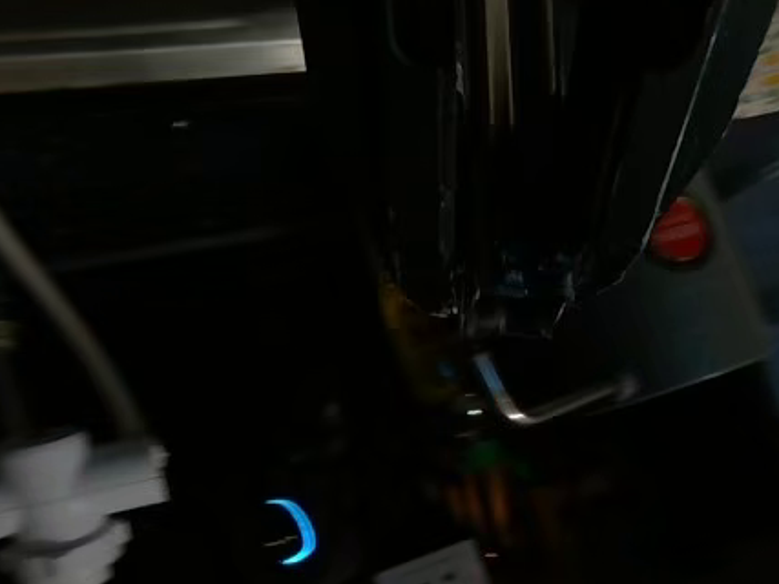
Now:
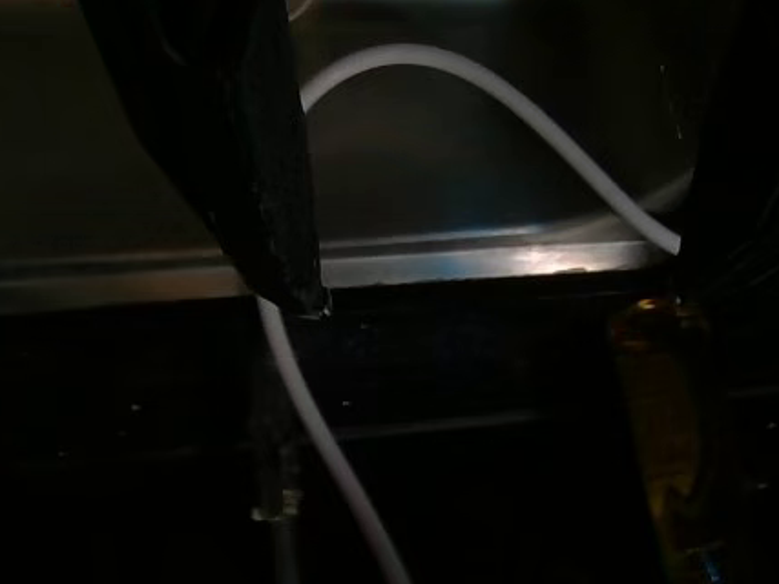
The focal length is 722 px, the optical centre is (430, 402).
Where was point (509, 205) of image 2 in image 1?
out of view
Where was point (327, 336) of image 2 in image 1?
[15, 153]
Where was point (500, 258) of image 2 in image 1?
[199, 55]
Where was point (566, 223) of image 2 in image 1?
[268, 15]
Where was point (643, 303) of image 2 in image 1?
hidden
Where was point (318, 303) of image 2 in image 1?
on the gripper
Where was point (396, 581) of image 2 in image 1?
[107, 388]
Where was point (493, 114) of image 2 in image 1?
out of view
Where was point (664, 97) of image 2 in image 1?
out of view
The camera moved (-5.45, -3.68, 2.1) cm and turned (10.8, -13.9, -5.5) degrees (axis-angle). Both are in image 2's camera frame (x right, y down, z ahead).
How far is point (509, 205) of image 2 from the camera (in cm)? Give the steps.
In image 1: out of view, so can't triangulate
Estimated depth ≈ 44.1 cm
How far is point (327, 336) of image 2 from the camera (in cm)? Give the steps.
In image 1: (15, 153)
Lens distortion: small
Without the rotation = (15, 153) rotated by (-10.8, 13.9, 5.5) degrees = (252, 288)
Disparity in x = 252 - 327 = -75 px
Pixels from centre = 252 - 430 = -178 px
Depth = (focal length * move right - pixels from centre * move ahead) / disparity = (722 * (-5.45) - (-178) * 2.1) / (-75) = (-3934.9 - (-373.8)) / (-75) = -3561.1 / (-75) = 47.5 cm
